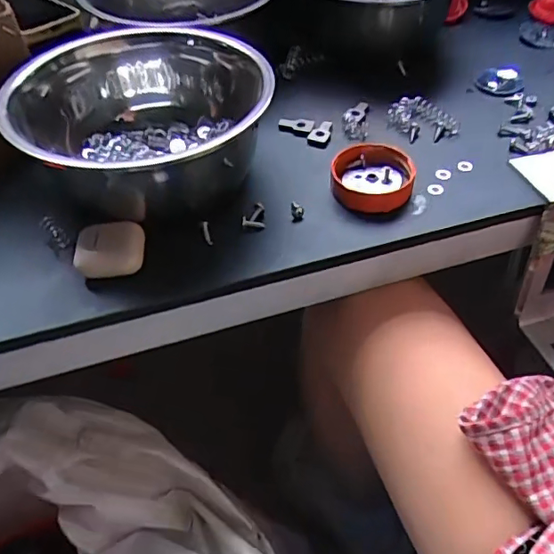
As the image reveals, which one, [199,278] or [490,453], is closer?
[490,453]

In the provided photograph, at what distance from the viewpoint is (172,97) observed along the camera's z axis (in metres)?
0.444

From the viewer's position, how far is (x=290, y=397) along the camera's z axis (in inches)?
30.86

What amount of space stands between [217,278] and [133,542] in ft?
0.891

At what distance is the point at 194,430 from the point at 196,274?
1.434ft

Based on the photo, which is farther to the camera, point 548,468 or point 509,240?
point 509,240

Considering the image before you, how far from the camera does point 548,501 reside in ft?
1.026

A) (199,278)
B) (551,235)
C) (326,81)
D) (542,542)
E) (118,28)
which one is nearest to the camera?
(542,542)

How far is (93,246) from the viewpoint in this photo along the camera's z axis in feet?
1.197

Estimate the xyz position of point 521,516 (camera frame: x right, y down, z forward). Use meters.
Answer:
(0.160, 0.157, 0.326)

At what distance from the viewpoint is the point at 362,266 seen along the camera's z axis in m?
0.397

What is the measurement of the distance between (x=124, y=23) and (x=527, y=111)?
1.187ft

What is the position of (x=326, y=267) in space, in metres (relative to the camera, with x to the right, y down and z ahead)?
(0.036, -0.006, 0.385)

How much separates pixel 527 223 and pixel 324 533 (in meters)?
0.537

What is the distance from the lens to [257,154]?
17.65 inches

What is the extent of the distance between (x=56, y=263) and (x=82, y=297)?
0.150ft

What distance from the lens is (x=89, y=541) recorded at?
468mm

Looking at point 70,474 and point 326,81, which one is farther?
point 326,81

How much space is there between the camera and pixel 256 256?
384 mm

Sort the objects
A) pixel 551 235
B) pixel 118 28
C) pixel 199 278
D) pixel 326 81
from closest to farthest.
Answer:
pixel 199 278 < pixel 551 235 < pixel 118 28 < pixel 326 81

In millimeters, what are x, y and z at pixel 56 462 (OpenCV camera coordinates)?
(-170, 144, 414)

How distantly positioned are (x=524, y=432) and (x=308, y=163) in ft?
0.884

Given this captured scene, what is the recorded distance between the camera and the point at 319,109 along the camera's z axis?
503 mm
